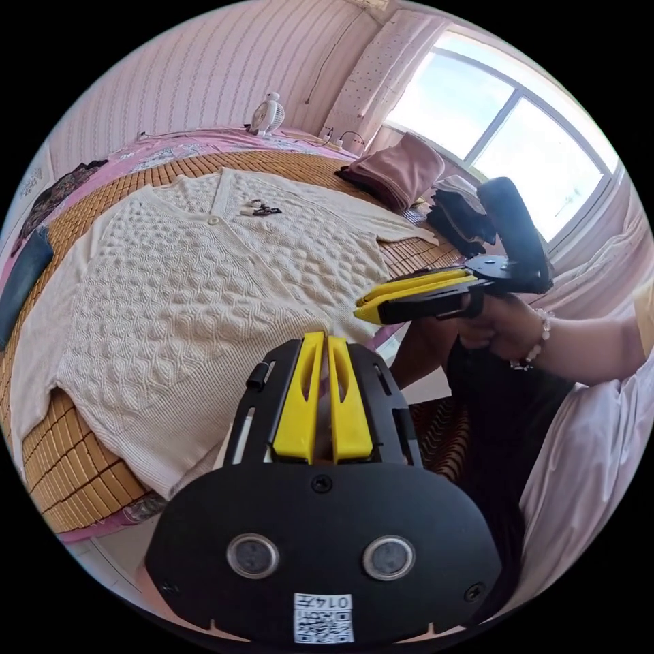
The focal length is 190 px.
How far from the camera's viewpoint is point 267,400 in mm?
75

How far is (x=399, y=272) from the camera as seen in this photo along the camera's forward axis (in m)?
0.353

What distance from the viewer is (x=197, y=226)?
8.62 inches

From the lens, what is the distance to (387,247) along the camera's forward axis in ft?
1.271

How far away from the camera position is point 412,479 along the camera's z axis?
45mm

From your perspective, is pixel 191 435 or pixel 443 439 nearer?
pixel 191 435

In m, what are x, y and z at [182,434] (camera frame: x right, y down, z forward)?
(-0.123, 0.084, 0.119)

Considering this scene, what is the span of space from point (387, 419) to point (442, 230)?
2.699 ft

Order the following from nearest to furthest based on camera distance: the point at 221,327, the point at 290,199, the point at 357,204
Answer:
the point at 221,327 < the point at 290,199 < the point at 357,204

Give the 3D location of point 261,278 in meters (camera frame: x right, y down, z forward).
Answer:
(-0.083, -0.066, 0.216)

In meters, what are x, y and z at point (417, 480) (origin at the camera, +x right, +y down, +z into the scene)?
(0.027, 0.045, 0.045)

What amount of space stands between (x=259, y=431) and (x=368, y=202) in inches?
23.78

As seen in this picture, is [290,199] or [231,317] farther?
[290,199]

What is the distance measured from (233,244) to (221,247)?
0.056 feet

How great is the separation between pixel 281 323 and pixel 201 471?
0.163m

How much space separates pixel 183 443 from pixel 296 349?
5.26 inches

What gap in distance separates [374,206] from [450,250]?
1.084 feet

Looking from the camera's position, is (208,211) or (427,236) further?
(427,236)

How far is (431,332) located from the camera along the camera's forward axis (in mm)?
413

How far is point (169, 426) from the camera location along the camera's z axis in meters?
0.115

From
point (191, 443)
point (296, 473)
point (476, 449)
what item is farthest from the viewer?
point (476, 449)

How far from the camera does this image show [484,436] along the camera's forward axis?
0.220 m

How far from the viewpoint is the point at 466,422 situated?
0.850 ft
